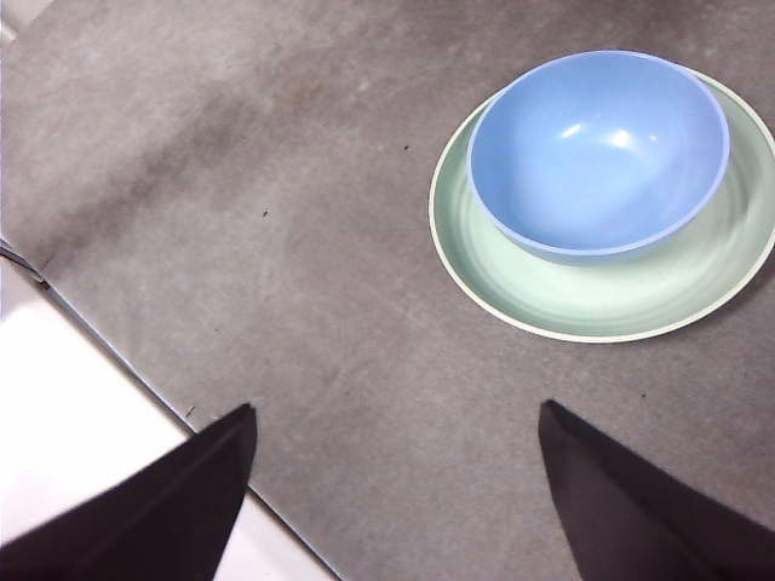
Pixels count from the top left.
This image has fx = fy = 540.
Suppose I mirror this picture across its horizontal axis. Would the blue bowl near (598, 151) then appear on the right or left?
Answer: Right.
If I pad the canvas so the blue bowl near (598, 151) ends up centred, which side needs the extra padding, left or right?
Answer: Right.
